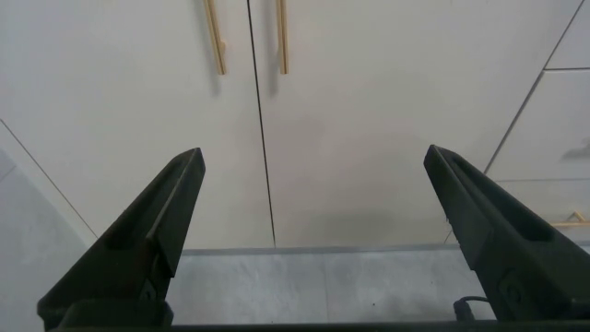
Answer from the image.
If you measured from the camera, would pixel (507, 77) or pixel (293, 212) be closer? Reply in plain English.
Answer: Going with pixel (507, 77).
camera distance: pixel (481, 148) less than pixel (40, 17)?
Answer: no
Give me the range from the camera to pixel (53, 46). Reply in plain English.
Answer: Its depth is about 349 mm.
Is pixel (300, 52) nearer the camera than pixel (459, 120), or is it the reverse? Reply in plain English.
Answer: Pixel (300, 52) is nearer the lens.
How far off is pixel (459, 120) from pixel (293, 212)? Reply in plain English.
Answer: Best guess: 316 mm.
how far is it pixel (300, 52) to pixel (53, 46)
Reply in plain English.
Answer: I'd say 291 mm.
